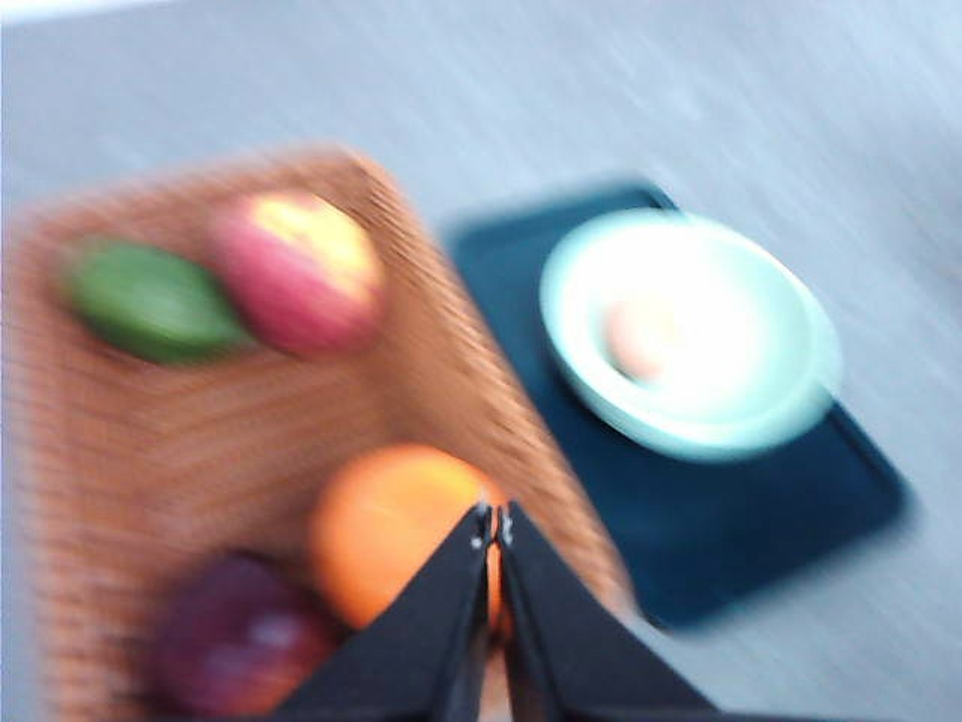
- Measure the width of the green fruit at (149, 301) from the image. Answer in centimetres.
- Maybe 5.4 cm.
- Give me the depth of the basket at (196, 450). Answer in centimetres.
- Maybe 33.4 cm.
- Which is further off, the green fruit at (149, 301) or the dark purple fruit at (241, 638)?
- That would be the green fruit.
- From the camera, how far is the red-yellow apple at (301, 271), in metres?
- Depth: 0.319 m.
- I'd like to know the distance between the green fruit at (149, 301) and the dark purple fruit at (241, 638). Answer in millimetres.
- Close to 170 mm.
